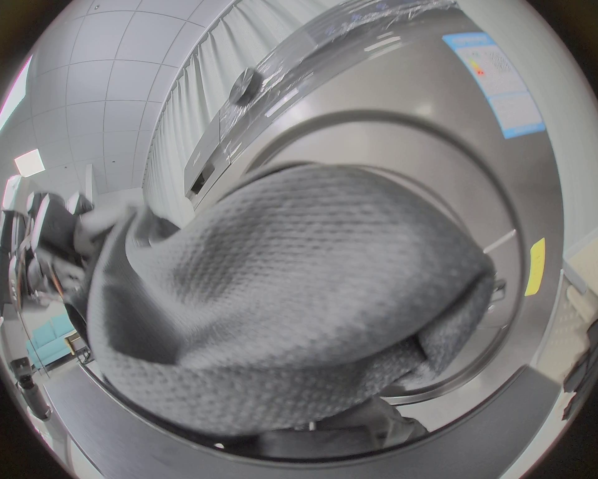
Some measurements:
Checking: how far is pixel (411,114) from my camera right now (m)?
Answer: 0.099 m.
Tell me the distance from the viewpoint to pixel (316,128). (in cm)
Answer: 15.2 cm.
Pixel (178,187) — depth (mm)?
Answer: 1487 mm.
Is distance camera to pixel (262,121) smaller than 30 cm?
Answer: Yes.
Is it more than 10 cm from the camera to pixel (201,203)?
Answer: Yes.
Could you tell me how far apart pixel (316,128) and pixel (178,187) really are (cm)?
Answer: 194.8 cm.
